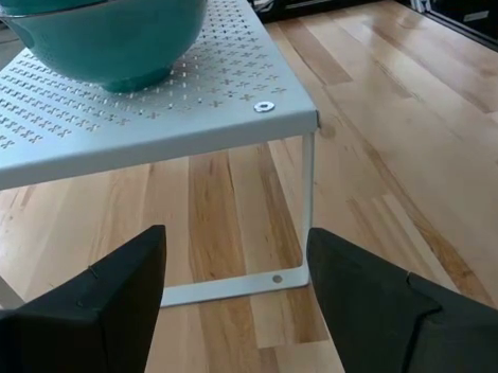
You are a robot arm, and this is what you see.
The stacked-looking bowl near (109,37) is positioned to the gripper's left.
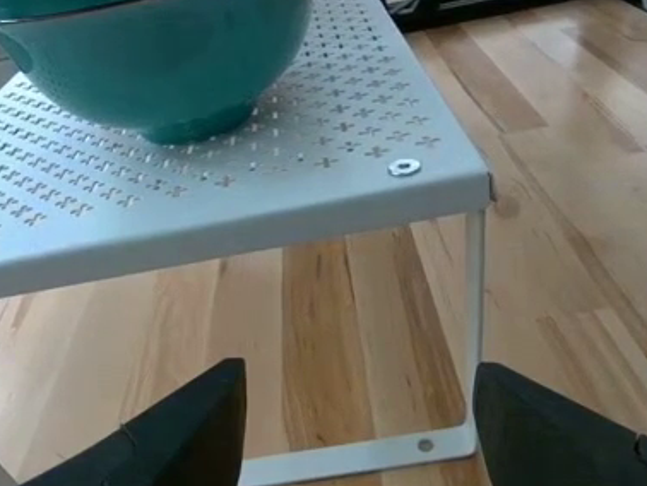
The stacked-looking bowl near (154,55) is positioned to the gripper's left.
